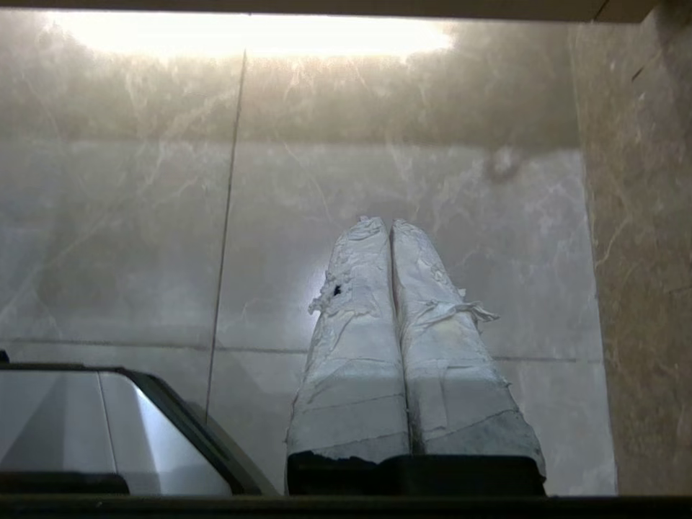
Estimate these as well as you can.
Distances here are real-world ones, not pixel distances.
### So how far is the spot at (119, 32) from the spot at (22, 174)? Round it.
Approximately 29 cm

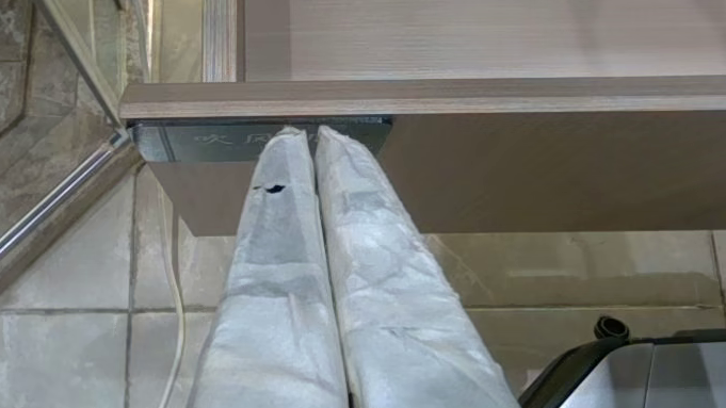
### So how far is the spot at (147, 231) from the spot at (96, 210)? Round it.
Approximately 6 cm

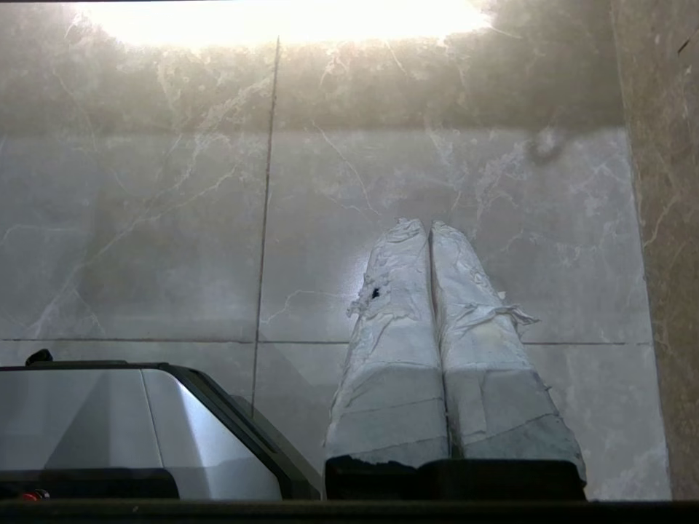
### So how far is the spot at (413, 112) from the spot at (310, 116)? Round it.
Approximately 16 cm

